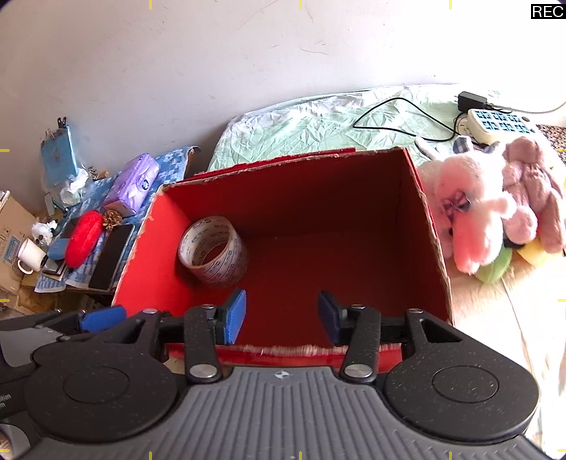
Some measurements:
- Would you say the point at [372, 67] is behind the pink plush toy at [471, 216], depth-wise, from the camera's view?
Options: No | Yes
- Yes
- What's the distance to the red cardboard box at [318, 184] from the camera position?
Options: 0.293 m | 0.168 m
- 0.293 m
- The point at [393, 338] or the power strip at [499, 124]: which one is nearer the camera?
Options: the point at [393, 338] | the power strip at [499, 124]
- the point at [393, 338]
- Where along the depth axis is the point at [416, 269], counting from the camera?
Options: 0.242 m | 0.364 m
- 0.242 m
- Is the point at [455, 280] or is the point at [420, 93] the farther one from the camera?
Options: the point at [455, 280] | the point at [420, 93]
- the point at [420, 93]
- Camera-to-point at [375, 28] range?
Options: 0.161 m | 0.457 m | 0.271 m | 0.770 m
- 0.457 m
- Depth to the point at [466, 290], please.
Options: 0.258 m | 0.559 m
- 0.258 m
